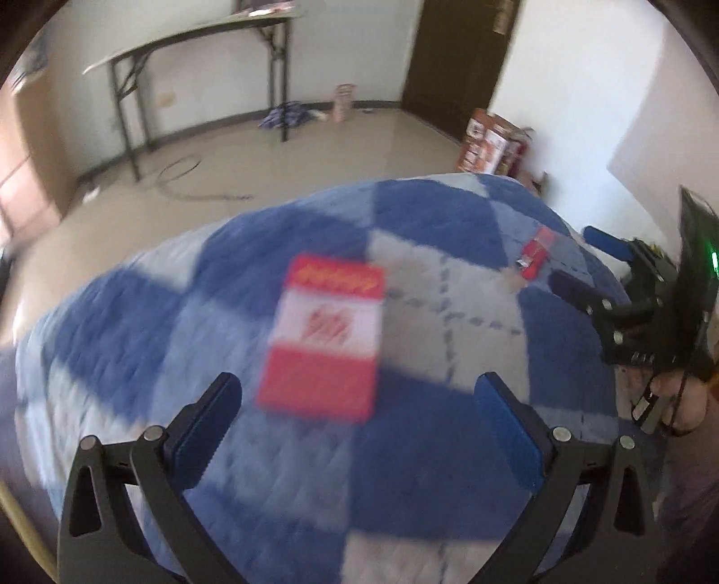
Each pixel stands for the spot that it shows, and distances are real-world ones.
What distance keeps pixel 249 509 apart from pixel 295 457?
0.147ft

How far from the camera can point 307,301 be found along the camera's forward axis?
0.162m

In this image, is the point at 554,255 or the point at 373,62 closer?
the point at 554,255

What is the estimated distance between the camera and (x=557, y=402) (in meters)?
0.175

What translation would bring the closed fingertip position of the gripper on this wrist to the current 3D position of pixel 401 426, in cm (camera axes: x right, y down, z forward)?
(2.7, 4.6, 1.8)

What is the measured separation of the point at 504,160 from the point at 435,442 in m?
1.285

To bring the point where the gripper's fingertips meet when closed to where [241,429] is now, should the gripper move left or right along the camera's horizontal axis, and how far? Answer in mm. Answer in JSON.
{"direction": "left", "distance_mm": 66}

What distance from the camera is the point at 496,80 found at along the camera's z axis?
108.8 cm

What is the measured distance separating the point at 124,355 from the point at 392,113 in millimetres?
2211

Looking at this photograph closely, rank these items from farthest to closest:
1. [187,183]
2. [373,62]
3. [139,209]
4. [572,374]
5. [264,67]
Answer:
[373,62] → [264,67] → [187,183] → [139,209] → [572,374]

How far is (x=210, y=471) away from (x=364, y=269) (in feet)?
0.524

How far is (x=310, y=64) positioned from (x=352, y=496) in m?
2.044

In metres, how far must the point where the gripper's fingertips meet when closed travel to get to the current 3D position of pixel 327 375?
0.021

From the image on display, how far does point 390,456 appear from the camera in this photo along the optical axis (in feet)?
0.455

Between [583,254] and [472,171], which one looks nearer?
[583,254]

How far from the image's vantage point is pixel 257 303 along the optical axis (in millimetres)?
179

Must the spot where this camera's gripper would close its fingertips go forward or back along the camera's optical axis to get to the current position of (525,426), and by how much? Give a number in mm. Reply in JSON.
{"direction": "back", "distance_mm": 64}

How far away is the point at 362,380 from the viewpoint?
5.61 inches

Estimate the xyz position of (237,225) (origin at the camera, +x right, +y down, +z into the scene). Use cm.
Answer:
(-9.9, -5.5, 20.8)

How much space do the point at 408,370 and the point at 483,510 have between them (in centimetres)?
11.5

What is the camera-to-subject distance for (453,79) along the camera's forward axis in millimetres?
1325

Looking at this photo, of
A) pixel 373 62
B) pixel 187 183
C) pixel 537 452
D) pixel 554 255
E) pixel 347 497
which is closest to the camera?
pixel 537 452

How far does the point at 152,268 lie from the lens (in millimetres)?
175

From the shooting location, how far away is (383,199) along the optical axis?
9.86 inches

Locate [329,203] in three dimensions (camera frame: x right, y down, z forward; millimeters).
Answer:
(-25, -79, 236)

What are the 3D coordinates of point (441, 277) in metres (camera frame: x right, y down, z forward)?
(0.067, -0.011, 0.214)

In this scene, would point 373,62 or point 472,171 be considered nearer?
point 472,171
